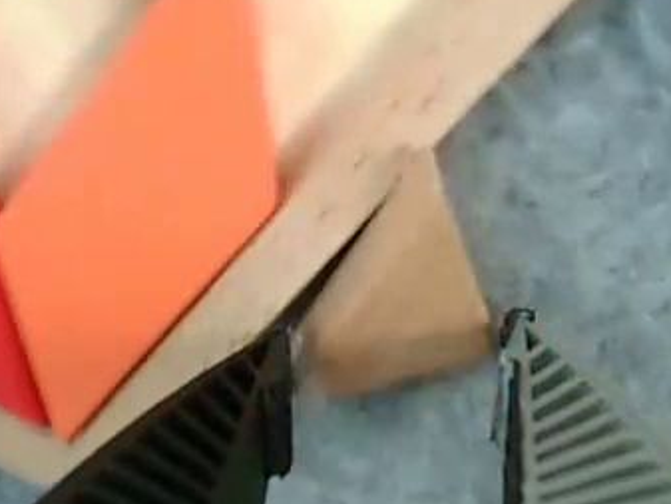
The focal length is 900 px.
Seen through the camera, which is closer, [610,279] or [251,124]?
[251,124]

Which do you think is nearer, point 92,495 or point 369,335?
point 92,495

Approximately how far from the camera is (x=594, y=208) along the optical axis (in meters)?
0.120

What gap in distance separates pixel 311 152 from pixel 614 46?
3.9cm

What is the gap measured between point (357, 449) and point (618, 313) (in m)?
0.045

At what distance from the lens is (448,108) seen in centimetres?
10.7

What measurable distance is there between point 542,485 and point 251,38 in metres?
0.057

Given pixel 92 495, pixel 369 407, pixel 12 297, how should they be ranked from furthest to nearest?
pixel 369 407 > pixel 12 297 > pixel 92 495

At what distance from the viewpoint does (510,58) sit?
0.104 metres

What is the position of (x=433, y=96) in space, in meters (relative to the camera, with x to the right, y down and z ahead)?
(0.012, -0.019, 0.107)

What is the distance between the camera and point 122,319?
11.8 cm

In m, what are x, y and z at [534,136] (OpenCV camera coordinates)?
(0.026, -0.015, 0.116)

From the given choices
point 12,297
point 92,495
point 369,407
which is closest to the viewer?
point 92,495

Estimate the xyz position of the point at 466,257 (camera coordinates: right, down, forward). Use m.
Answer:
(0.017, 0.001, 0.113)

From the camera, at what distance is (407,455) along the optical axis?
0.463ft

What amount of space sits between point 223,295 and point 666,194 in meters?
0.060

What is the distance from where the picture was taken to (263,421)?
0.116 metres

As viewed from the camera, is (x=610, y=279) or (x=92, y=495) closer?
(x=92, y=495)

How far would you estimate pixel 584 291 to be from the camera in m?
0.127

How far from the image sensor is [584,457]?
9.7 centimetres

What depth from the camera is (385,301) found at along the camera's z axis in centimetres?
11.6

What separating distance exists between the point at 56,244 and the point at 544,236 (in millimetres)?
64

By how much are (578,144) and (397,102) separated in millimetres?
25
